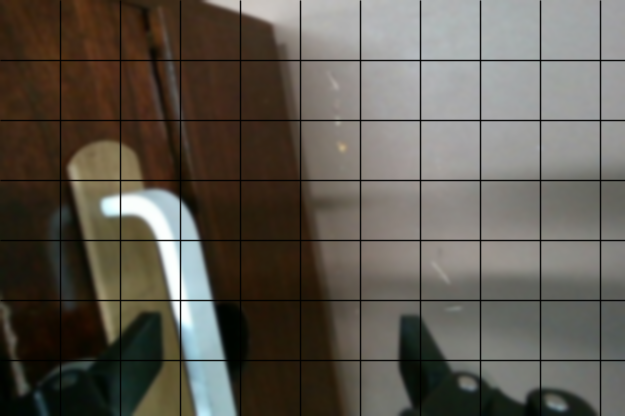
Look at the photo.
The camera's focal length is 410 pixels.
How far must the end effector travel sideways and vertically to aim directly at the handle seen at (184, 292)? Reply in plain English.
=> Needs 32 mm to the left and 22 mm up to point at the handle seen at (184, 292).
